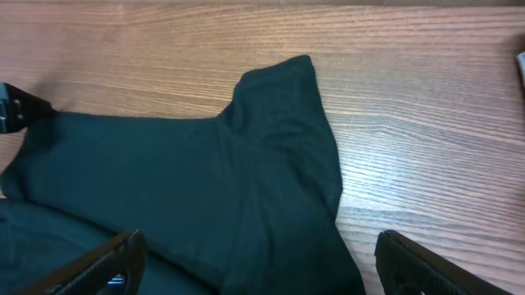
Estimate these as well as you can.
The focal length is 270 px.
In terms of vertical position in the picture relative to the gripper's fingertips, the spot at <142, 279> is further down.
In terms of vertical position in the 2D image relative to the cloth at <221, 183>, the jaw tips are further down.
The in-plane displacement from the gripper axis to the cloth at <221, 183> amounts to 0.051 m to the left and 0.114 m down.
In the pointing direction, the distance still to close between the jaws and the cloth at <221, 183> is 0.219 m.
